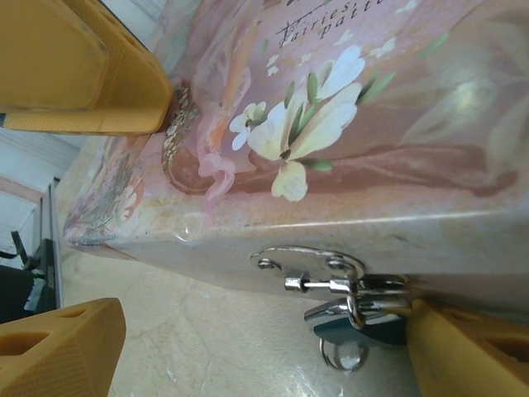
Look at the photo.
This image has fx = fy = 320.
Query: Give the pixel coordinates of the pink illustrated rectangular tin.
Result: <372, 222>
